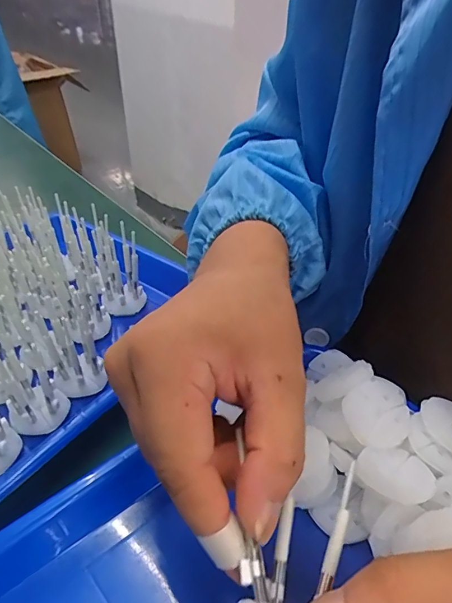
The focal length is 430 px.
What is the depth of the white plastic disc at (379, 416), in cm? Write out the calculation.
Edges: (376, 376), (376, 447)
Real span ≈ 4.1 cm
Apparent span = 447 − 376 = 71 px
Depth = focal length × real span ÷ apparent span = 430 × 4.1 ÷ 71 = 24.8 cm
